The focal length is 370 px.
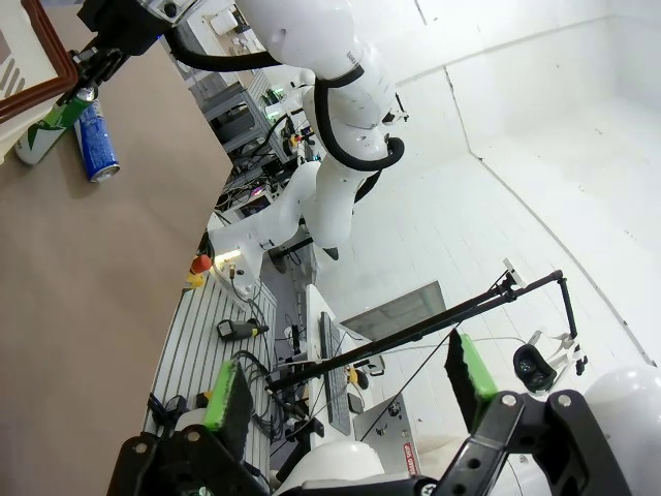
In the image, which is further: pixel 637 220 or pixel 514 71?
pixel 514 71

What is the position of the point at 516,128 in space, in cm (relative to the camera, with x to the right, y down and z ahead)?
(224.4, -151.3, 399.7)

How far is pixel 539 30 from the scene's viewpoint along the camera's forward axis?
126.55 inches

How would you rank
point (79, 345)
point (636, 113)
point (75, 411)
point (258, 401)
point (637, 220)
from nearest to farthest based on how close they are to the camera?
point (75, 411), point (79, 345), point (258, 401), point (637, 220), point (636, 113)

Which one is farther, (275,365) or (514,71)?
(514,71)

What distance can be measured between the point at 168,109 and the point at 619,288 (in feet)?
8.82

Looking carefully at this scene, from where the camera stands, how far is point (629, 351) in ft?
5.51

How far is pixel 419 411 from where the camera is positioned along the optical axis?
6.925ft

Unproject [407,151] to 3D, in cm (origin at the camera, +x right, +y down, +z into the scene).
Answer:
(90.6, -122.1, 431.5)

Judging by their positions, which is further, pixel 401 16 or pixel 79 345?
pixel 401 16

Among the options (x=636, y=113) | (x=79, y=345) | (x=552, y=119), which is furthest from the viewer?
(x=552, y=119)

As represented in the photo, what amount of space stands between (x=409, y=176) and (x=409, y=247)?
1.32 meters

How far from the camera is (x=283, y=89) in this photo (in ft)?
10.08

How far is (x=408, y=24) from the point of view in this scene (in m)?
3.42

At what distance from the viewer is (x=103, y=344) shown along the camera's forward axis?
16.17 inches

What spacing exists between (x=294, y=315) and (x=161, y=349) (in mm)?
3043

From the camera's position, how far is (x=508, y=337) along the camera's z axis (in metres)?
2.21

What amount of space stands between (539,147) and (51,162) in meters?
4.20

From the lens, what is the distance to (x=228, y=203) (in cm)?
291.9

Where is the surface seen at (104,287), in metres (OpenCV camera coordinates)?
(-0.313, 0.047, 0.452)

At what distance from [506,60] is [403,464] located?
13.566 feet

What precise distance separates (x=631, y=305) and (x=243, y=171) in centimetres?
293.4

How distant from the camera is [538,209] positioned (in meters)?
2.93
